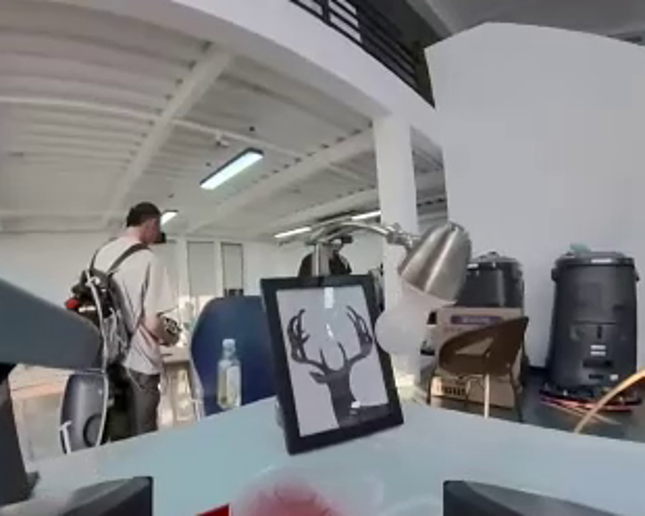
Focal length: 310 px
Q: I want to know how far the point at (448, 352) is from the camera.
A: 1.55 m
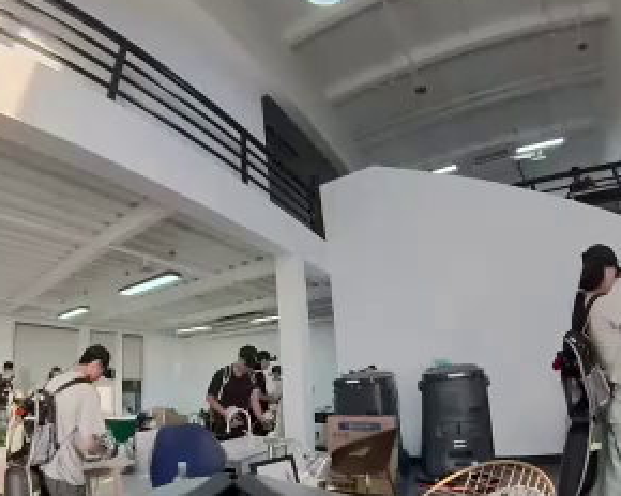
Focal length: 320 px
Q: I want to know how far the point at (356, 437) is from the camera.
A: 2.45 m
